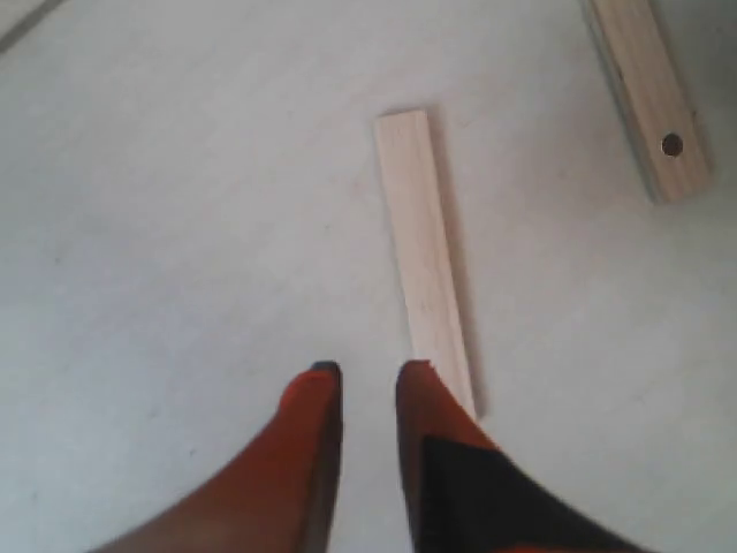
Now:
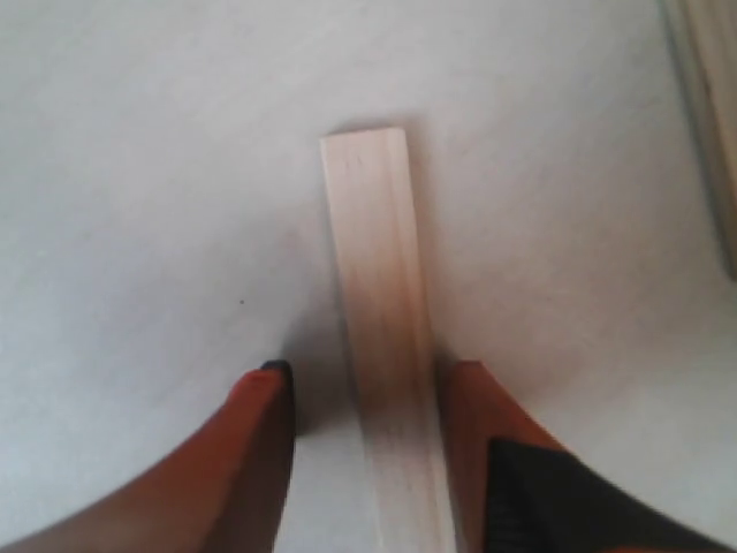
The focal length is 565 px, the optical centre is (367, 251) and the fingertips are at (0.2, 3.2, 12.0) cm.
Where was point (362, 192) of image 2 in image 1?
[402, 156]
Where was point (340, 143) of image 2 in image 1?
[387, 123]
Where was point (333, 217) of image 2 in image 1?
[384, 177]
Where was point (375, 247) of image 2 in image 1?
[412, 198]
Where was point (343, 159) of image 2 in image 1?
[389, 135]
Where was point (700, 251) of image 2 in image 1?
[629, 184]
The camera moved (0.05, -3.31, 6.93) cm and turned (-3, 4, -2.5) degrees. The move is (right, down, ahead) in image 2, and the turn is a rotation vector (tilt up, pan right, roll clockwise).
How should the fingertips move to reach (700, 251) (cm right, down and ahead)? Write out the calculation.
Same point in image 1: (629, 184)
Lens distortion: small
With the camera's turn undone = (629, 184) rotated by (3, -4, 2.5) degrees = (587, 167)
Disparity in x = 587 - 700 = -113 px
Pixels from centre = 587 - 367 = 220 px
Depth = (focal length × move right - pixels from centre × move ahead) / disparity = (565 × 0.05 - 220 × 6.93) / (-113) = (28.25 - 1524.6) / (-113) = -1496.35 / (-113) = 13.2 cm
Right of the camera = (x - centre x) × depth / focal length = (700 - 367) × 13.2 / 565 = 7.8 cm
Down from the camera = (y - centre y) × depth / focal length = (251 - 251) × 13.2 / 565 = 0.0 cm
Offset = (right, down, depth) - fingertips = (7.8, 0.0, 13.2) - (0.2, 3.2, 12.0) = (7.6, -3.2, 1.2) cm
Is that point where the fingertips would close? no
